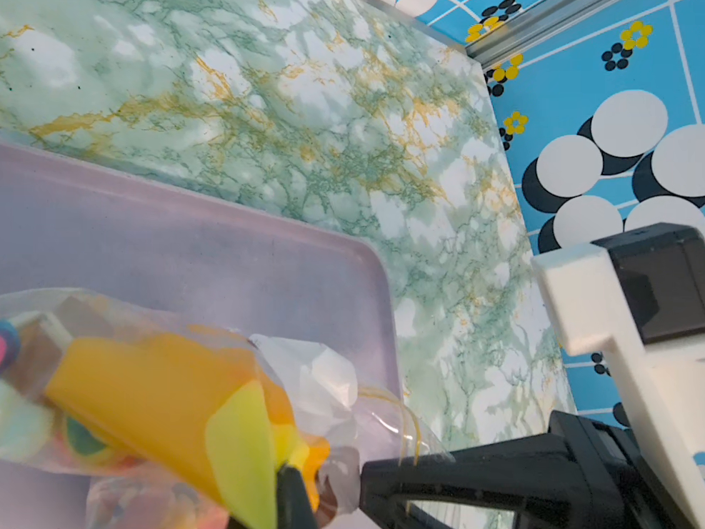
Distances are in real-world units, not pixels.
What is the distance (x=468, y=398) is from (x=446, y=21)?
0.460 meters

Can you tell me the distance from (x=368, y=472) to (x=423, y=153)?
36.9 cm

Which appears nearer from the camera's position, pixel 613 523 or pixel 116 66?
pixel 613 523

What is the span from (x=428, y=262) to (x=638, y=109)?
37.6cm

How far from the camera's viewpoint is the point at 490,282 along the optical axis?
575 mm

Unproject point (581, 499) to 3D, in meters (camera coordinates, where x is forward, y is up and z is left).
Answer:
(0.178, -0.070, -0.071)

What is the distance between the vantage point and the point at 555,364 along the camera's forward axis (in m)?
0.661

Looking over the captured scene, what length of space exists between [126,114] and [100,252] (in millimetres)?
82

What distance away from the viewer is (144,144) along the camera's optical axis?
260mm

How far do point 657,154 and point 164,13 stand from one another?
23.80 inches

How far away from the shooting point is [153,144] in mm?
265

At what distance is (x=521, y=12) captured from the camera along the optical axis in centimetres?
69.5

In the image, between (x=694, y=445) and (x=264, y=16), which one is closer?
(x=694, y=445)

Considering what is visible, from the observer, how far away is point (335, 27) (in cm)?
44.4

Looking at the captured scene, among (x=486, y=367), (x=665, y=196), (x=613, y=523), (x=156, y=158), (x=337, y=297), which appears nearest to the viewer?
(x=613, y=523)

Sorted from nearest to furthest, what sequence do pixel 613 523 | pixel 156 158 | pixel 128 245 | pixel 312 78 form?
pixel 613 523 < pixel 128 245 < pixel 156 158 < pixel 312 78

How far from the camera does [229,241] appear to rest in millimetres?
293

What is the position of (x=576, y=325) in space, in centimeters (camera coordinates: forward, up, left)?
(17.7, -1.8, -7.1)

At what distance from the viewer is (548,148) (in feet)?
2.376

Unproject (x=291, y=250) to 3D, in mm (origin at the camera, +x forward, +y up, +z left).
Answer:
(335, 10, 44)

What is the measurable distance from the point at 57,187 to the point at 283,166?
17.1 cm

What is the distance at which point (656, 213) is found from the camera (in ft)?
2.163

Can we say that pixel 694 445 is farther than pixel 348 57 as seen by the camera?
No
